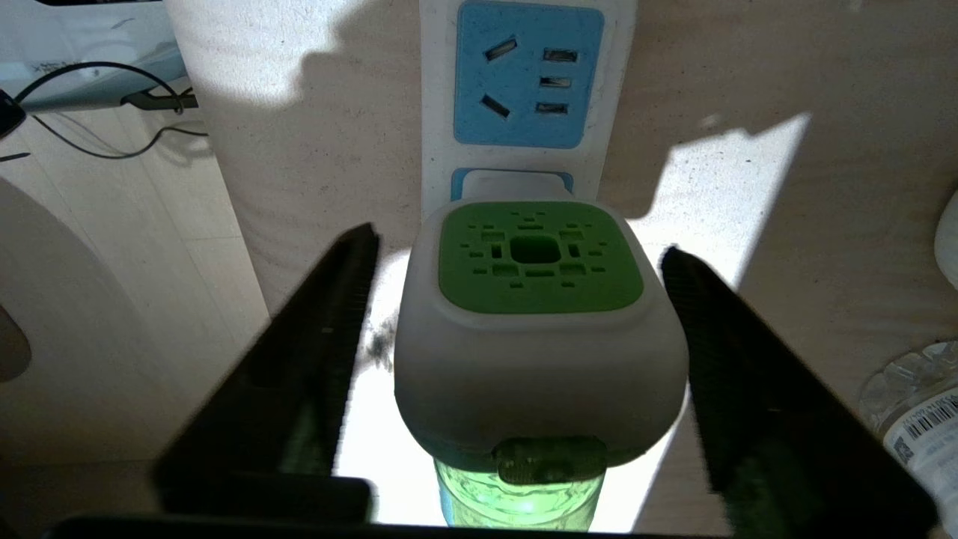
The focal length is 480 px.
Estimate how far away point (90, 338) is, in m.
1.390
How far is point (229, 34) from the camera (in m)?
0.140
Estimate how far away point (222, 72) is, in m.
0.149
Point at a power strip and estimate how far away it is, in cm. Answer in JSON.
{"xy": [524, 58], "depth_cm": 13.1}
